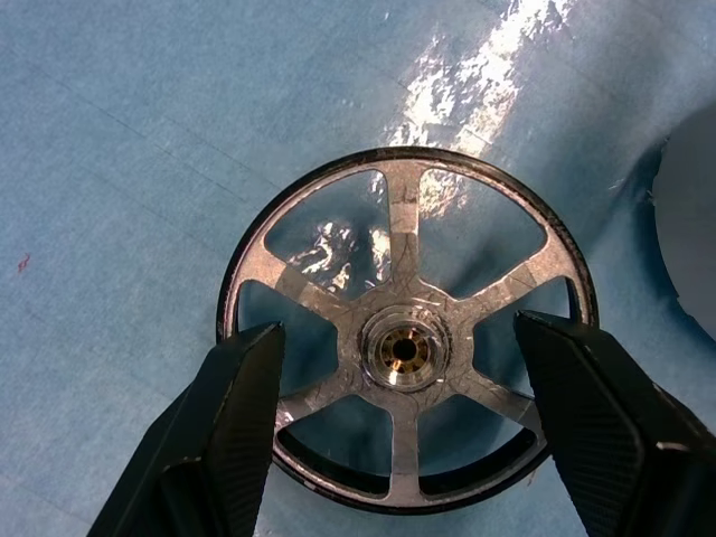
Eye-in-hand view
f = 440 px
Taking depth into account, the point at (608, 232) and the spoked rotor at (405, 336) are 8.6 cm apart.
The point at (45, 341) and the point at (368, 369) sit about 9.7 cm from each other.
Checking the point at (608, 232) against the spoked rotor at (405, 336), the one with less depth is the spoked rotor at (405, 336).
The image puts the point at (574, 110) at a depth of 14.1 cm.
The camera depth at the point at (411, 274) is 9.6 cm.
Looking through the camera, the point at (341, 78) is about 13.4 cm away.
